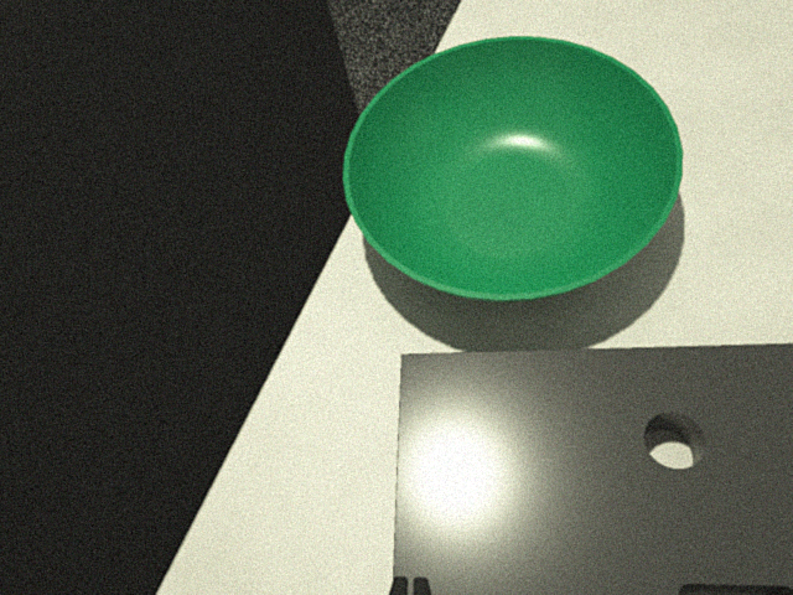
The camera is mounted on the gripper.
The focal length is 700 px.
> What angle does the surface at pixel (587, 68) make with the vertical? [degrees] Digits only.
24
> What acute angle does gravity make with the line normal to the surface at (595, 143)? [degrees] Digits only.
41
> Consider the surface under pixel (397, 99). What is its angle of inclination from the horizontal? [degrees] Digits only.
66
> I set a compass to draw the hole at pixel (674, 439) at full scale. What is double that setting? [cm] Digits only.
2.5
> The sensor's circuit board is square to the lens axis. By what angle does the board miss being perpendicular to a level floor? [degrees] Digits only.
60
